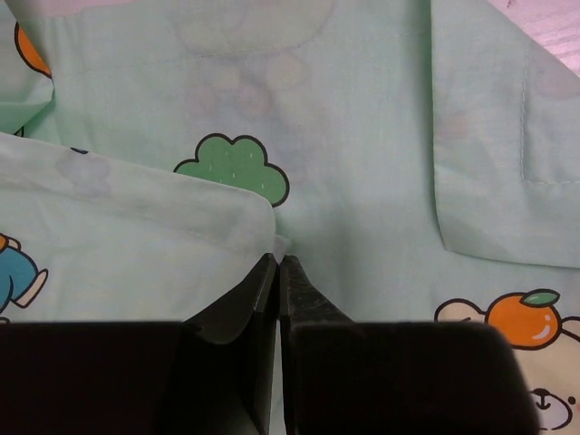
Q: Tell me: the surface at [406, 145] or the surface at [200, 293], which is nearer the camera? Answer in a sentence.
A: The surface at [406, 145] and the surface at [200, 293] differ in depth, and the closer of them is the surface at [406, 145].
Q: distance from the surface at [424, 294] to the surface at [488, 14], in inches? Answer in a sentence.
A: Measured point to point, the surface at [424, 294] and the surface at [488, 14] are 4.1 in apart.
Q: So how far away from us is the surface at [200, 256] in this picture, in inches? Answer in a sentence.
A: Measured from the camera, the surface at [200, 256] is 6.3 in away.
Q: Where along the depth axis is the surface at [325, 266], counting from the camera, in inches? Answer in a sentence.
A: The distance between the camera and the surface at [325, 266] comes out to 5.7 in.
Q: Is the surface at [488, 14] nearer to the camera than the surface at [164, 181], or the other way round? Answer in a sentence.
A: Between the surface at [164, 181] and the surface at [488, 14], the one closer to the camera is the surface at [488, 14].
Q: Judging from the image, how far is the surface at [325, 266] from the surface at [200, 256], in inches? Answer in a sentence.
A: As the crow flies, the surface at [325, 266] to the surface at [200, 256] is 2.3 in.
